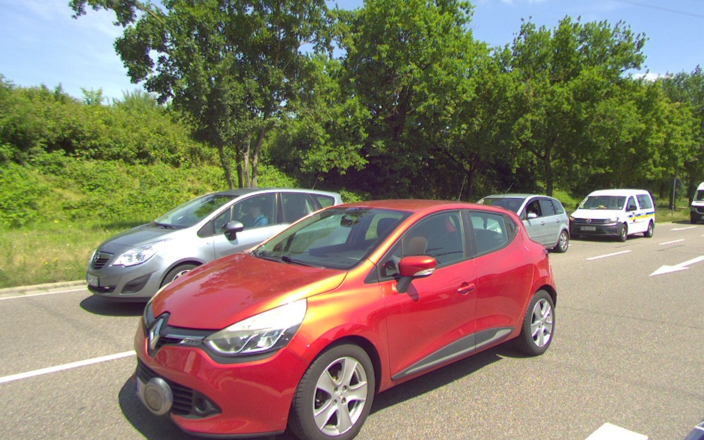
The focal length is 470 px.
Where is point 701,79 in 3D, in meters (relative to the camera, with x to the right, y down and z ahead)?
(33.23, -12.97, 45.77)

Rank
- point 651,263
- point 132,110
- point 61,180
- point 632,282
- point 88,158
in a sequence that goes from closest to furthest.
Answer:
point 632,282 < point 651,263 < point 61,180 < point 88,158 < point 132,110

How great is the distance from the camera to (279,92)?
1337 centimetres

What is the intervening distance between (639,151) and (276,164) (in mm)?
23833

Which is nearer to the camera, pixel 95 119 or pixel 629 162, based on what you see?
pixel 95 119

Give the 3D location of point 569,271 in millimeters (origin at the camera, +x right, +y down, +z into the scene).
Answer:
(4284, 964, 9566)

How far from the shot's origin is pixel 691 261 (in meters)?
11.4

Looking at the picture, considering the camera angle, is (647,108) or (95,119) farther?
(647,108)

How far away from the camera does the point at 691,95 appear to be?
4350 cm

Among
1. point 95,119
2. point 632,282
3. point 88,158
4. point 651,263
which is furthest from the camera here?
point 95,119

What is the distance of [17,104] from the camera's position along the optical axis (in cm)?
1689

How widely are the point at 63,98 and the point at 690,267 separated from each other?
991 inches

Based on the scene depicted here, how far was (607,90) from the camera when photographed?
77.9 feet

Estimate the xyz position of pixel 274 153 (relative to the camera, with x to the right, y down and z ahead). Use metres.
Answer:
(-4.51, -3.69, 26.83)

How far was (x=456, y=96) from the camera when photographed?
85.7 feet

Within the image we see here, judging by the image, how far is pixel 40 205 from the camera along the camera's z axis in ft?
49.3

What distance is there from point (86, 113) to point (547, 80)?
22.2 meters

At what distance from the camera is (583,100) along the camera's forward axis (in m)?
22.2

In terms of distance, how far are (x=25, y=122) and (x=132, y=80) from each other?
8.69 metres

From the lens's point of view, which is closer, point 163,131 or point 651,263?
point 651,263

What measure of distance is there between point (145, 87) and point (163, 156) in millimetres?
11274

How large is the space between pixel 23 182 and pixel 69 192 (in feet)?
5.50

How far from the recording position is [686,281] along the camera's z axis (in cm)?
864
